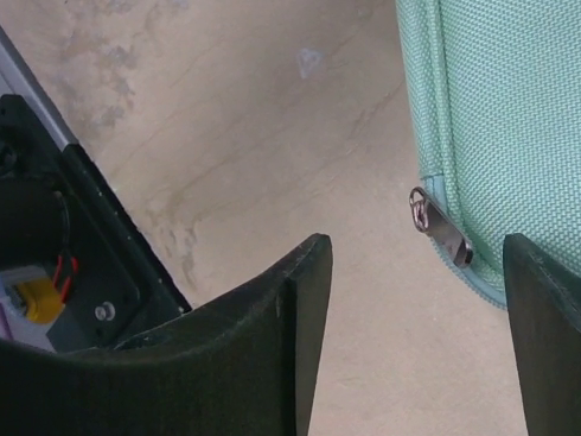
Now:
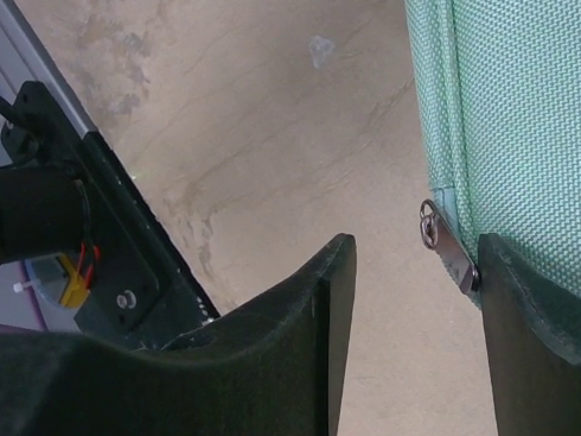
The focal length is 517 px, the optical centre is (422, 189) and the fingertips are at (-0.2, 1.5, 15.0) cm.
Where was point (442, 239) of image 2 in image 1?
[432, 222]
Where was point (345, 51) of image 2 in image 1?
[332, 62]
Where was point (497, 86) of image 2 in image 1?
[485, 82]
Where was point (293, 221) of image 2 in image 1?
[278, 227]
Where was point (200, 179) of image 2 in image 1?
[185, 189]
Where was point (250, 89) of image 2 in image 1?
[237, 100]
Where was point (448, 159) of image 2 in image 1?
[437, 149]
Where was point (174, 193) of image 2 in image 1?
[158, 202]
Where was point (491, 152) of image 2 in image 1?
[480, 141]
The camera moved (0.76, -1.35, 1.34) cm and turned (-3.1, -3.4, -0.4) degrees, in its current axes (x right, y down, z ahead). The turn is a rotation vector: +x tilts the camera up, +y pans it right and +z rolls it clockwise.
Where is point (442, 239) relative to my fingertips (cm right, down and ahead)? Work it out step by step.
Match in image 1: (432, 222)
Lens distortion: small
With the camera's turn undone = (432, 222) rotated by (3.1, 3.4, 0.4) degrees = (463, 194)
Disparity in y = 194 − 239 = -45 px
Pixels from centre = 194 − 189 = 5 px
Depth = (focal length × move down − pixels from centre × move ahead) ÷ disparity = (517 × (-1.35) − 5 × 1.34) ÷ (-45) = (-697.95 − 6.7) ÷ (-45) = -704.65 ÷ (-45) = 15.7 cm
Right of the camera = (x − centre x) × depth ÷ focal length = (442 − 422) × 15.7 ÷ 517 = 0.6 cm
Down from the camera = (y − centre y) × depth ÷ focal length = (239 − 189) × 15.7 ÷ 517 = 1.5 cm
Offset = (right, down, depth) − fingertips = (0.6, 1.5, 15.7) − (-0.2, 1.5, 15.0) = (0.8, 0.0, 0.7) cm
Between the fingers? yes
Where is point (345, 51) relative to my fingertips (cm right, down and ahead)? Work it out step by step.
Match in image 1: (332, 62)
Lens distortion: small
With the camera's turn undone = (332, 62) rotated by (3.1, 3.4, 0.4) degrees = (363, 33)
Disparity in x = 363 − 345 = 18 px
Pixels from centre = 363 − 422 = -59 px
Depth = (focal length × move right − pixels from centre × move ahead) ÷ disparity = (517 × 0.76 − (-59) × 1.34) ÷ 18 = (392.92 − (-79.06)) ÷ 18 = 471.98 ÷ 18 = 26.2 cm
Right of the camera = (x − centre x) × depth ÷ focal length = (345 − 422) × 26.2 ÷ 517 = -3.9 cm
Down from the camera = (y − centre y) × depth ÷ focal length = (51 − 189) × 26.2 ÷ 517 = -7.0 cm
Offset = (right, down, depth) − fingertips = (-3.9, -7.0, 26.2) − (-0.2, 1.5, 15.0) = (-3.7, -8.5, 11.2) cm
Between the fingers? no
